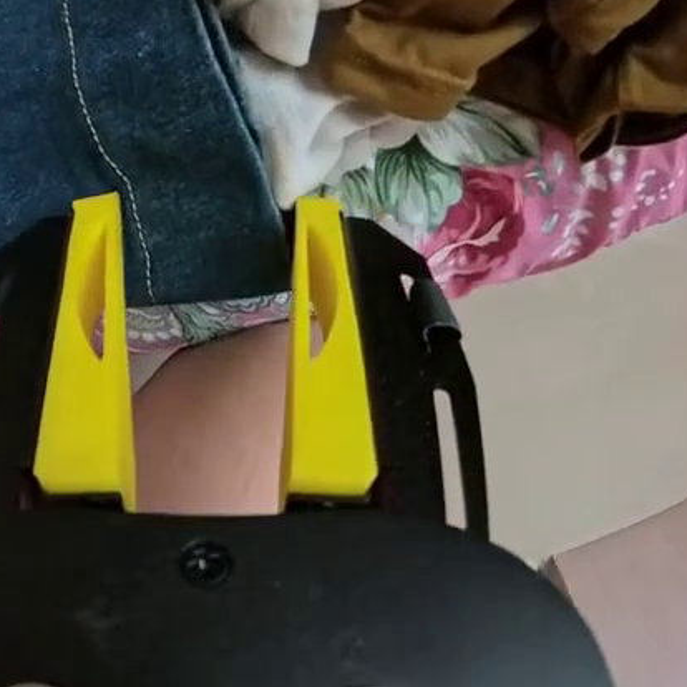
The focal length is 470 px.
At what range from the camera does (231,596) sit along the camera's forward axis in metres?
0.050

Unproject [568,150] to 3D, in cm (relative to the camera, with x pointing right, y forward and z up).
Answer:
(9.0, 16.3, 6.6)

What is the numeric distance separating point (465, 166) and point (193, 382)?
0.471 ft

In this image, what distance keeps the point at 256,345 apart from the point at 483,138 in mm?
126

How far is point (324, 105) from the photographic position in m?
0.132

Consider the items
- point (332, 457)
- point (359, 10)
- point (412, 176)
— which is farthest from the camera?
point (412, 176)

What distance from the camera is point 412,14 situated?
0.113 meters

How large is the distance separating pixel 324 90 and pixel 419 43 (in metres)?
0.033

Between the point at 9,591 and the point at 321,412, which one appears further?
the point at 321,412

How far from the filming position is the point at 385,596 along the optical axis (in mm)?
54

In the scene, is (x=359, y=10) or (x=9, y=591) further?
(x=359, y=10)

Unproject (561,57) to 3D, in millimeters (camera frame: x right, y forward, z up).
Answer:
(80, 133, 87)

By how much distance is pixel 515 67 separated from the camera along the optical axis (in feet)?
0.469

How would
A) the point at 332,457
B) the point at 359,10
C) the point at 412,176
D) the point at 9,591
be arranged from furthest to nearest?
the point at 412,176 > the point at 359,10 > the point at 332,457 > the point at 9,591

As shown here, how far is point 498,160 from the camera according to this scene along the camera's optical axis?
0.541 feet

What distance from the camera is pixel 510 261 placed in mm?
195

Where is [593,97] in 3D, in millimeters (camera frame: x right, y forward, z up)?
(86, 129, 70)

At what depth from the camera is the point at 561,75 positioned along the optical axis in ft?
0.452

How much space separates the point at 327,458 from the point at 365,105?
11.8 cm

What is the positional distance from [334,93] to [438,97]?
0.033 m

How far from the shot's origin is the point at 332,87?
0.425 ft

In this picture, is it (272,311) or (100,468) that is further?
(272,311)
